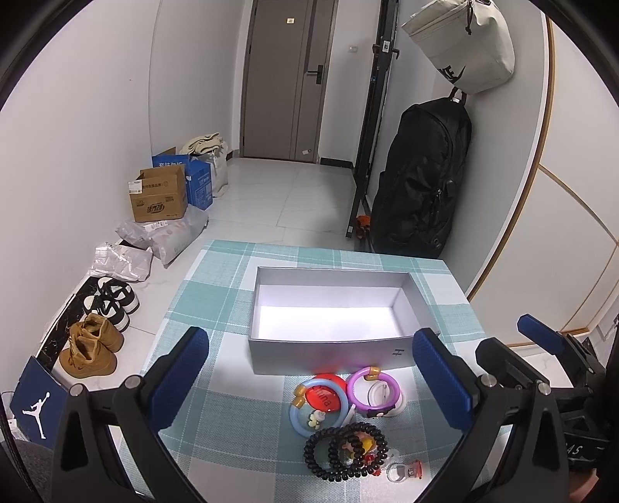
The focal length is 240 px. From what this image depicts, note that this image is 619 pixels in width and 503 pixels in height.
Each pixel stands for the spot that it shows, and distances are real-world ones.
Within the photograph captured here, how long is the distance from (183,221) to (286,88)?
1.822m

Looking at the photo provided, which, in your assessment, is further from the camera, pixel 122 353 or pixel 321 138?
pixel 321 138

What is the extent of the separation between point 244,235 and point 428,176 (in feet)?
3.115

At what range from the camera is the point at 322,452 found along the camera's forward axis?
0.522 feet

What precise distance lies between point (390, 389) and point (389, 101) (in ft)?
4.690

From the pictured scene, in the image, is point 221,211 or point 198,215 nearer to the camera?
point 198,215

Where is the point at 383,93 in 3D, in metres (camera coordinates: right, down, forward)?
(0.455, -1.032, 1.126)

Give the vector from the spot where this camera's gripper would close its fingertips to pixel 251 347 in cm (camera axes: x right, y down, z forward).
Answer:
(-4.7, 3.5, 5.5)

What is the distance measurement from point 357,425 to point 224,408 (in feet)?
0.395

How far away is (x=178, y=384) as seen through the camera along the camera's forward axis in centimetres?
7.1

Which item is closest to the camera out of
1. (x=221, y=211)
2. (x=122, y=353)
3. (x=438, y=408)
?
(x=438, y=408)

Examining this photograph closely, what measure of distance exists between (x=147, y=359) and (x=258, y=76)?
2579 mm

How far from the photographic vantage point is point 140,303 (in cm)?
74.2

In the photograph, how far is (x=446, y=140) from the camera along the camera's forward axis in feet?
1.247

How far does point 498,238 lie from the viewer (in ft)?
1.158

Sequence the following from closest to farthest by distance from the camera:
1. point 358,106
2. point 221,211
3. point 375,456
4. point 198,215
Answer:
point 375,456 → point 198,215 → point 221,211 → point 358,106

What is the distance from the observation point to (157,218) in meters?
0.949

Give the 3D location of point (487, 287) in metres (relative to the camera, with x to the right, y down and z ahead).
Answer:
(0.410, 0.055, 0.433)

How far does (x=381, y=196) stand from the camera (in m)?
0.635

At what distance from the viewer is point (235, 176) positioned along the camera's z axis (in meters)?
1.863

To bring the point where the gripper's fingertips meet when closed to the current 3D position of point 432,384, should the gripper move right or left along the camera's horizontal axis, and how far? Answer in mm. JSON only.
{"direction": "right", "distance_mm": 51}

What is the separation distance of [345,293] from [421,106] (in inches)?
19.17

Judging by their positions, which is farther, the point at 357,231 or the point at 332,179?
the point at 332,179

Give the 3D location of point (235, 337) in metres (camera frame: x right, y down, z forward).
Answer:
(-0.082, 0.083, 0.248)

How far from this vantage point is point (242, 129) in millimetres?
2171

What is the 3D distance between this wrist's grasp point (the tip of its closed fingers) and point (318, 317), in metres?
0.159

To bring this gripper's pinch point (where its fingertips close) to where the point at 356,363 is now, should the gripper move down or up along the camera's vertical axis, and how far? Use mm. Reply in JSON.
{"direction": "down", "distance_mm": 63}
